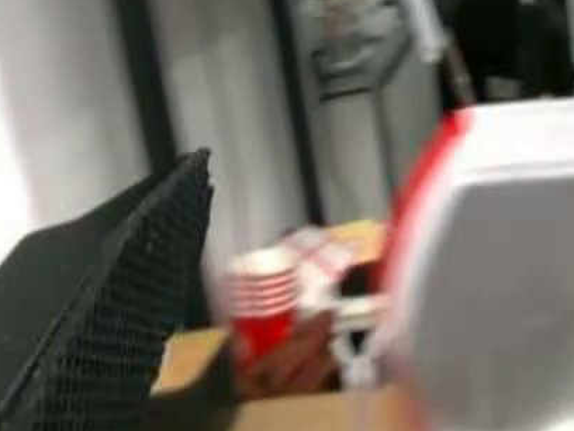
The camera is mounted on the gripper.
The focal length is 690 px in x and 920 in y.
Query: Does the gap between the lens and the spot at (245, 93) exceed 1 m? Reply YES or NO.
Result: YES
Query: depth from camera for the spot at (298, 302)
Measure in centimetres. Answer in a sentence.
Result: Relative to the camera, the spot at (298, 302) sits at a depth of 123.3 cm.
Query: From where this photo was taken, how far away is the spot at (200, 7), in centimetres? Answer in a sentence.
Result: The distance between the lens and the spot at (200, 7) is 115.1 cm.
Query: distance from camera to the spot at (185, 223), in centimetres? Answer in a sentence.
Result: Seen from the camera, the spot at (185, 223) lies at a depth of 11.8 cm.
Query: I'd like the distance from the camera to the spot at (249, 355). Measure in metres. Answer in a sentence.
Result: Looking through the camera, the spot at (249, 355) is about 1.158 m away.
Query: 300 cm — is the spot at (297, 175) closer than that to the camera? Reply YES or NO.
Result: YES
